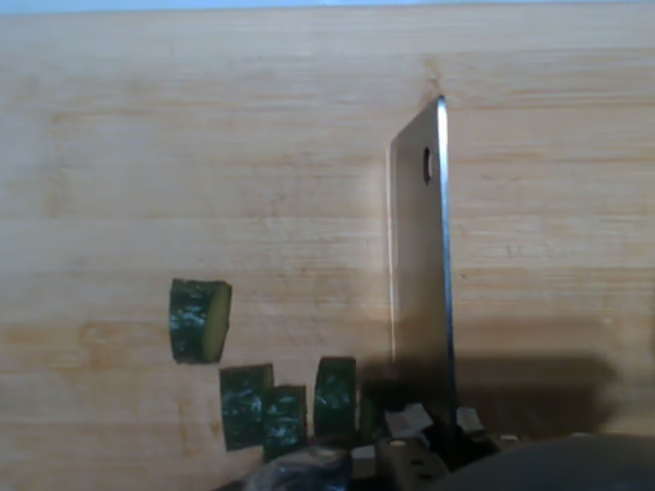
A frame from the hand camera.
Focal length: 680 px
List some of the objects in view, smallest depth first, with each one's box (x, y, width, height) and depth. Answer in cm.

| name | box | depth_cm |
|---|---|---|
| green cucumber piece | [170, 279, 61, 84] | 23.0 |
| green cucumber piece | [219, 363, 54, 89] | 23.5 |
| green cucumber piece | [314, 357, 42, 80] | 23.6 |
| green cucumber piece | [263, 386, 43, 75] | 23.7 |

